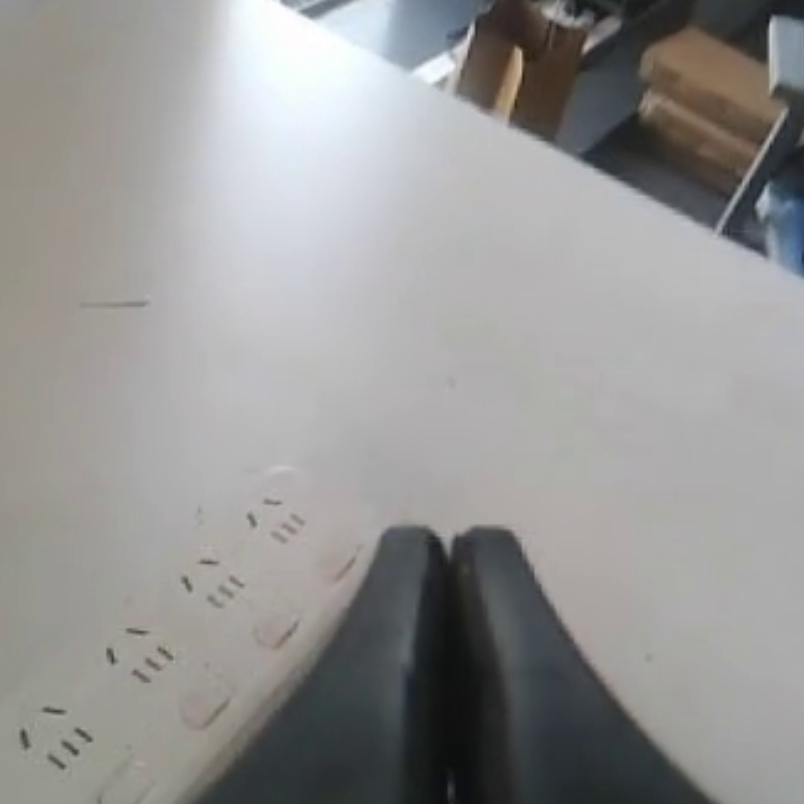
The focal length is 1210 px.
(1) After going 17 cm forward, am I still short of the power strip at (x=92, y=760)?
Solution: yes
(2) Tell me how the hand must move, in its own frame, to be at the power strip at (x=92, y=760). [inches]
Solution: It's 4.5 in to the left, 8.7 in down and 9.1 in forward in the gripper's frame.
